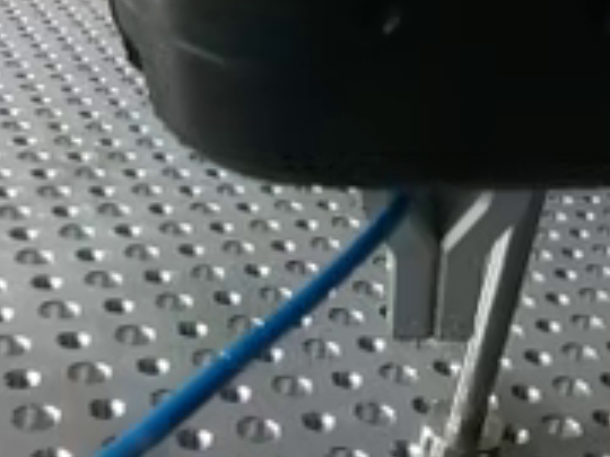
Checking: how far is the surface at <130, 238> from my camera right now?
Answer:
The z-distance from the camera to the surface at <130, 238> is 29 cm.
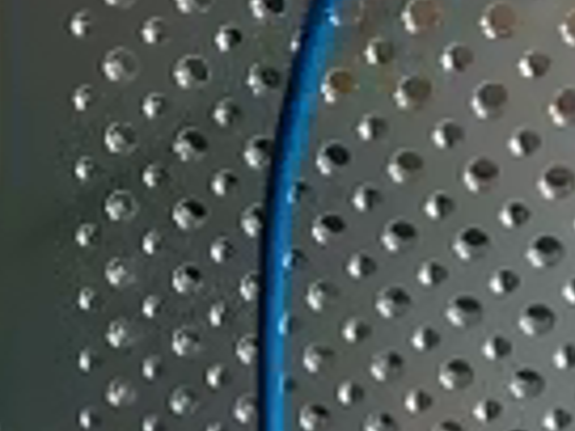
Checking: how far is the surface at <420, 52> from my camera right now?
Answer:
The z-distance from the camera to the surface at <420, 52> is 34 cm.
